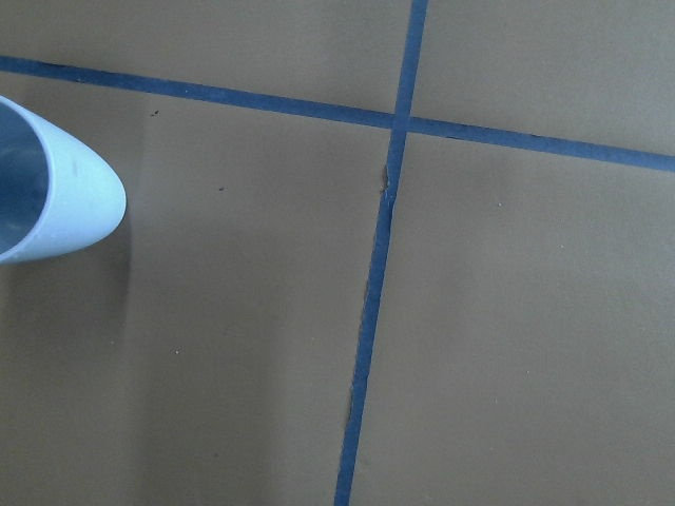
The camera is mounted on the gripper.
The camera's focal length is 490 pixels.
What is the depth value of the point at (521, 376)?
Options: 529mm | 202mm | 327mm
327mm
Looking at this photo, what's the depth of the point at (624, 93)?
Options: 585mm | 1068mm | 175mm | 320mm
320mm
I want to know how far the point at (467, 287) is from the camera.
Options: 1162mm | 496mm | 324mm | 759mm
324mm
